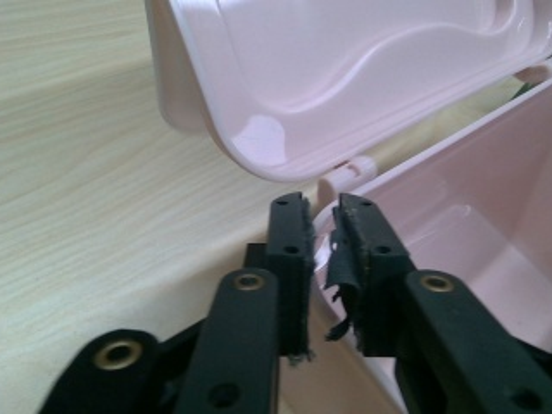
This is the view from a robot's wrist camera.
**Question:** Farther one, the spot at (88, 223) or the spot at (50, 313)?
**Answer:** The spot at (88, 223).

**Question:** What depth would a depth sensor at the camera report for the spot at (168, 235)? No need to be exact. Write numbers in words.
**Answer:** Ten inches.

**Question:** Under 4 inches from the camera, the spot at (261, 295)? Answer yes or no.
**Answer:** Yes.

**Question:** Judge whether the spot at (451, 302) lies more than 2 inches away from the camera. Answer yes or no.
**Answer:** Yes.

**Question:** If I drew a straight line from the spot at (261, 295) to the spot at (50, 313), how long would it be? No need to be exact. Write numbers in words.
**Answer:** Seven inches.

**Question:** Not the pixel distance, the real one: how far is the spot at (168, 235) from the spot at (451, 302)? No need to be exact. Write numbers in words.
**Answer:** Eight inches.

